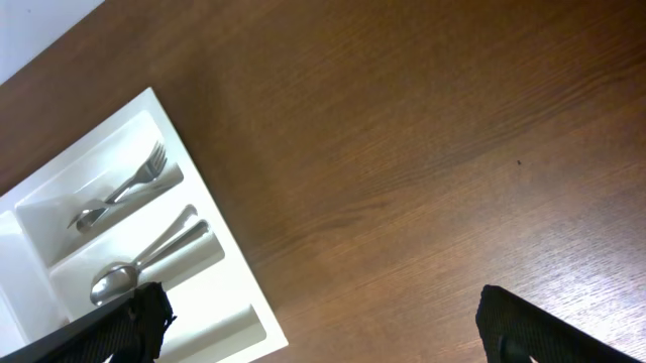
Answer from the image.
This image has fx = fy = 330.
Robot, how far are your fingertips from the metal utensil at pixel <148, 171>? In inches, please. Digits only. 16.1
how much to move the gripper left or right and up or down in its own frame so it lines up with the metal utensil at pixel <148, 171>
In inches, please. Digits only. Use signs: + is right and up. -9.0, -3.8
